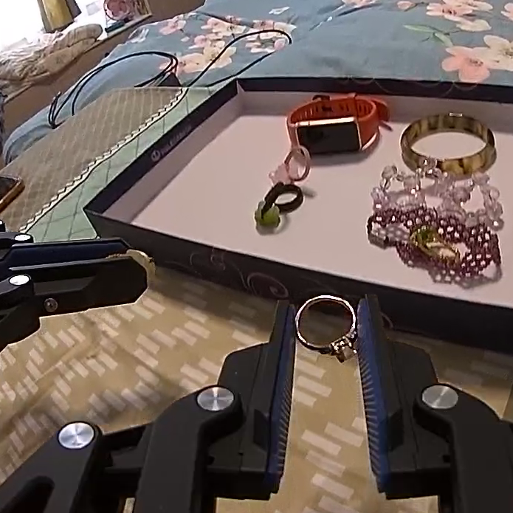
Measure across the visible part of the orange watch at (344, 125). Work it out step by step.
Physical size ≈ 6.5 cm
Edge pixels: (287, 127), (381, 124)
Size in the image = √((381 − 287)² + (127 − 124)²) = 94 px
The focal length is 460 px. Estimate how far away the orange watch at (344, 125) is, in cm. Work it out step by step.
Distance = focal length × physical size / size in the image = 460 × 6.5 / 94 = 31.8 cm
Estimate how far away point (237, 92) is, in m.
0.39
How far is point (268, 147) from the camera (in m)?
0.34
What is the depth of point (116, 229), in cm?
25.2
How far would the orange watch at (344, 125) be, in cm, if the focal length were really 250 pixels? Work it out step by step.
Distance = focal length × physical size / size in the image = 250 × 6.5 / 94 = 17.3 cm
